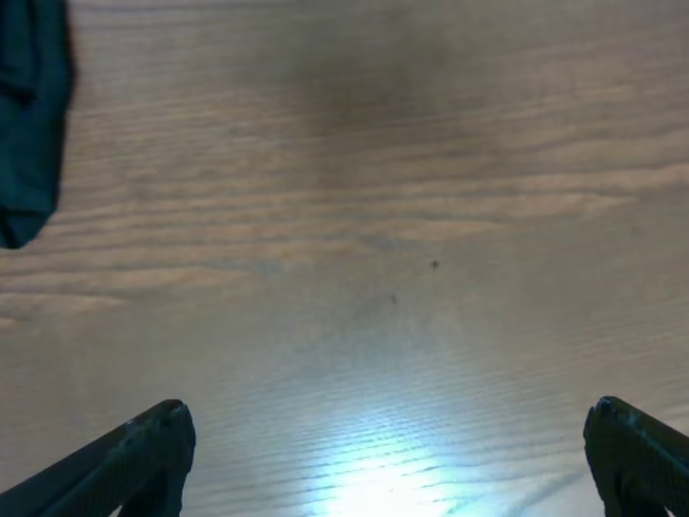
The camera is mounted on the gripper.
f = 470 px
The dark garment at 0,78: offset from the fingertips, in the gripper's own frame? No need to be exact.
left 25 cm; up 5 cm; forward 25 cm
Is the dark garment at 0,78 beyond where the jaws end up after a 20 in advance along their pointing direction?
no
